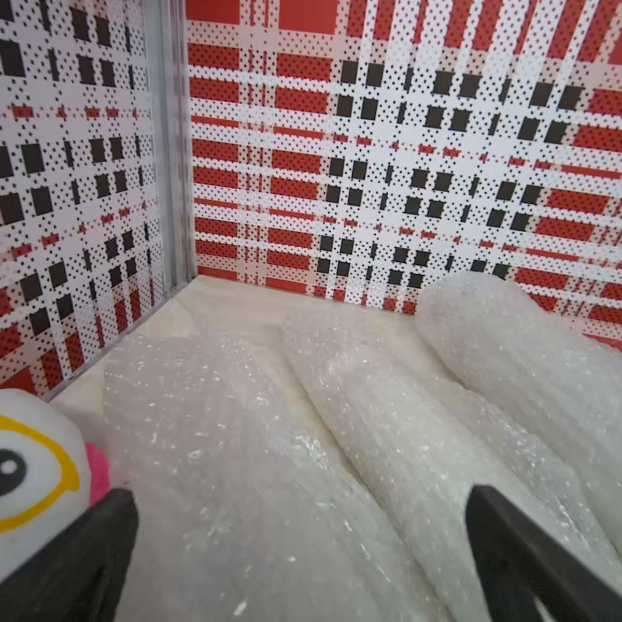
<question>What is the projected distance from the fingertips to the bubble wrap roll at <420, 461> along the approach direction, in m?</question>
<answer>0.085</answer>
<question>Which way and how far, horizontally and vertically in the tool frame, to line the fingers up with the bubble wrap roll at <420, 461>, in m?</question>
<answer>0.073 right, then 0.083 down</answer>
